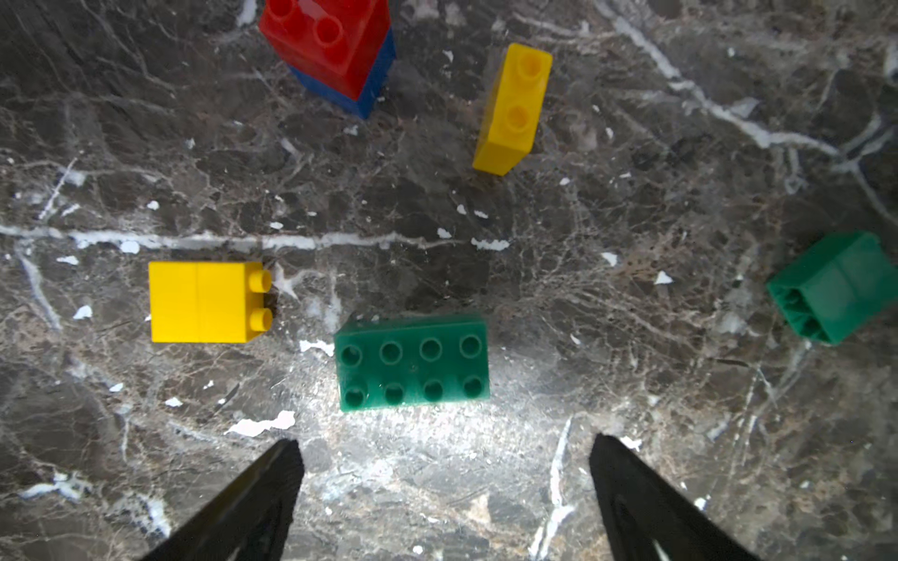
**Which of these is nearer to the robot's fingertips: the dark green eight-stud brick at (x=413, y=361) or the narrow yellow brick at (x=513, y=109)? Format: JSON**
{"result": "dark green eight-stud brick"}

